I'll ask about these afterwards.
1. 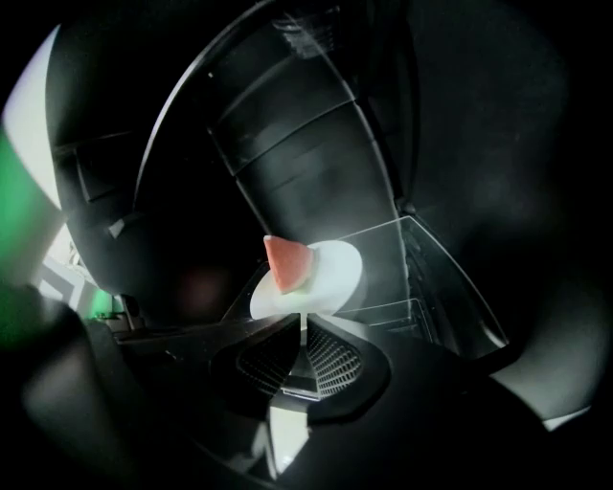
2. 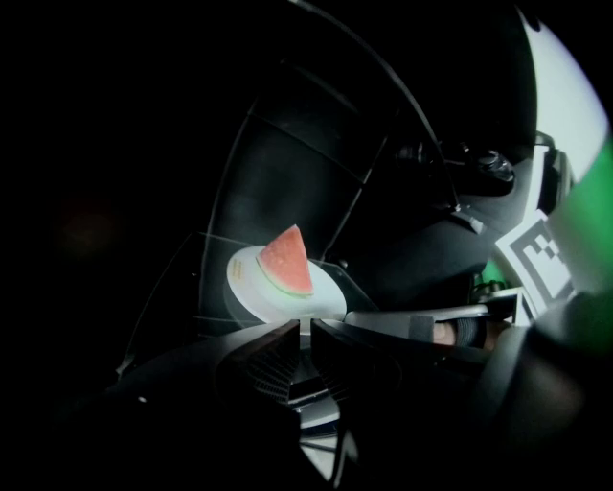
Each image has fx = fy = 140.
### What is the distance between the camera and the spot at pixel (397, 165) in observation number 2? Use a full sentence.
The spot at pixel (397, 165) in observation number 2 sits 0.246 metres from the camera.

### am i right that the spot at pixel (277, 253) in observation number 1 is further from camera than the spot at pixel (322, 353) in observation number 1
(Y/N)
Y

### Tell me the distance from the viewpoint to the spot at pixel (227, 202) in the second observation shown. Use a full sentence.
The photo places the spot at pixel (227, 202) in the second observation shown at a depth of 0.241 metres.

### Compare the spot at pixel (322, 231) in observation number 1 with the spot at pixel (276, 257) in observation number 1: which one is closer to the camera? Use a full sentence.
Of the spot at pixel (322, 231) in observation number 1 and the spot at pixel (276, 257) in observation number 1, the lower depth value goes to the spot at pixel (276, 257) in observation number 1.

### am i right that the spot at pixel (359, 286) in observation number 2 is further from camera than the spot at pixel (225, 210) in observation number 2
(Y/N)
Y

